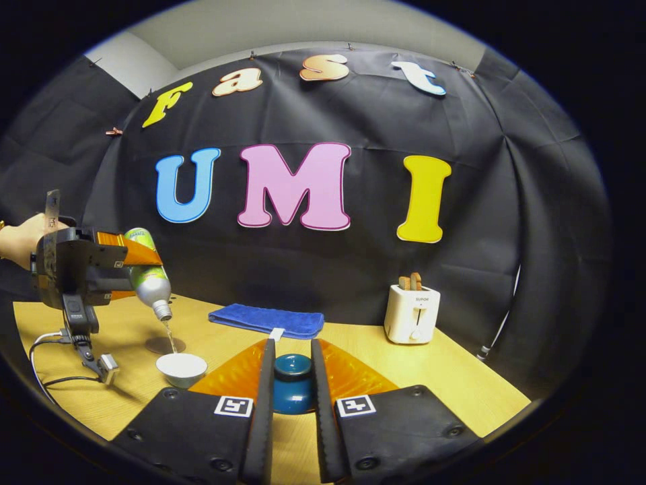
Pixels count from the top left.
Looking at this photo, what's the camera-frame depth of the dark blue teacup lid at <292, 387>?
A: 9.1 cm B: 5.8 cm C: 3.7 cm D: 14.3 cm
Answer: A
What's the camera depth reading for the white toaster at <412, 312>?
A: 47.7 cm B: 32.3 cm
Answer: A
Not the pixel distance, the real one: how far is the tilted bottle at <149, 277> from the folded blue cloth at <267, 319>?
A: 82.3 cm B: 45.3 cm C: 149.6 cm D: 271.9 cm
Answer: B
